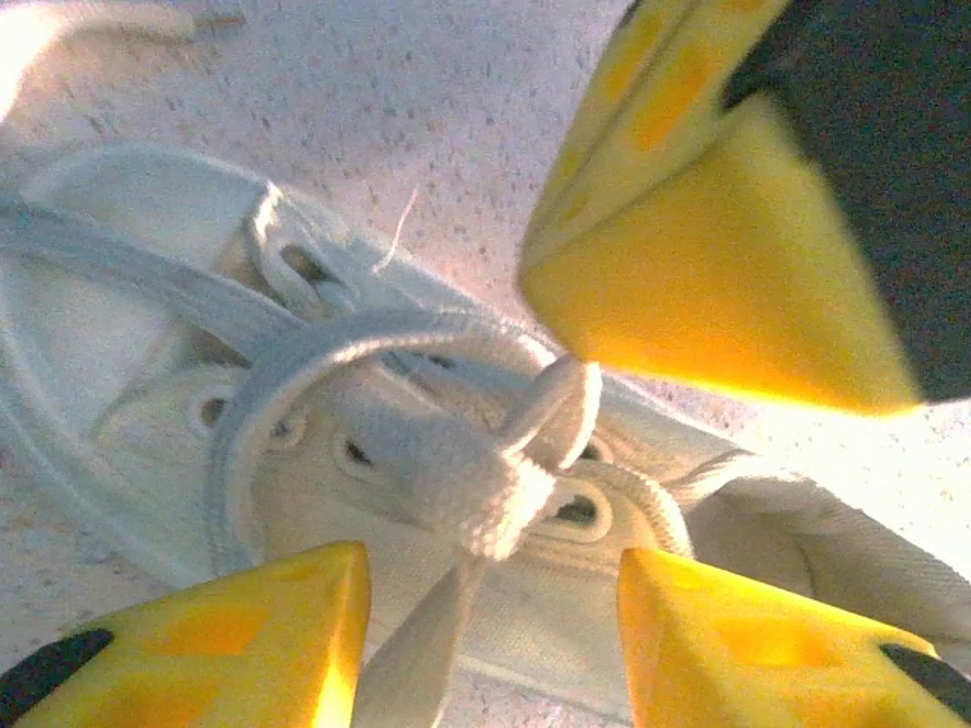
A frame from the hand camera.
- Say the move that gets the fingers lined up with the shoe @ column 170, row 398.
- 6.5 centimeters to the left, then 1.3 centimeters up
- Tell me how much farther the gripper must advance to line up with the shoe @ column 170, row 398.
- 3.3 centimeters
